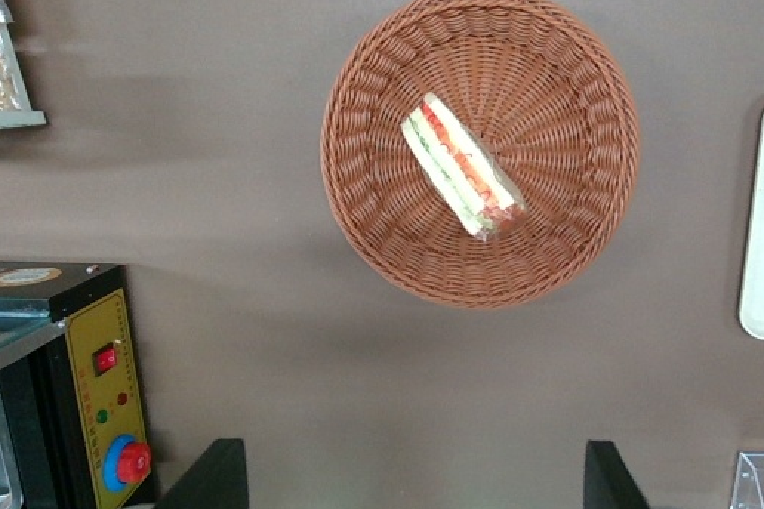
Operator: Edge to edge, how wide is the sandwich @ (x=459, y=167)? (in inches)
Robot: I'd say 2.0 inches.
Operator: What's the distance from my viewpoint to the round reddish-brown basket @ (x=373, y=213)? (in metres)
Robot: Estimated at 0.576 metres.
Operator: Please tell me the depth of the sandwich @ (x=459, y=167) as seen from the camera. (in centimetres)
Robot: Looks like 49.2 centimetres.
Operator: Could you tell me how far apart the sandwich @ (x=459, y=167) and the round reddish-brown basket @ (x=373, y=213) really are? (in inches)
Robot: approx 4.9 inches
